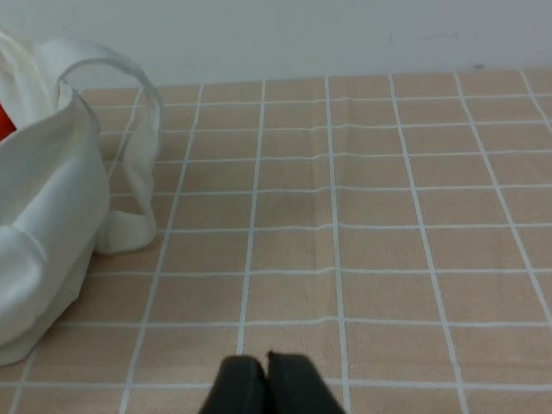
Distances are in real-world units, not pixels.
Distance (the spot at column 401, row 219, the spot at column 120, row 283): 16 cm.
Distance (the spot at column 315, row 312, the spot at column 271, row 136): 17 cm.
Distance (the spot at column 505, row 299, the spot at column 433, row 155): 14 cm.
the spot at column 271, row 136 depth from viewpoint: 51 cm.
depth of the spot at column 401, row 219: 43 cm.
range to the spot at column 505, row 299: 38 cm.
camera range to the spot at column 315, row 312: 37 cm.
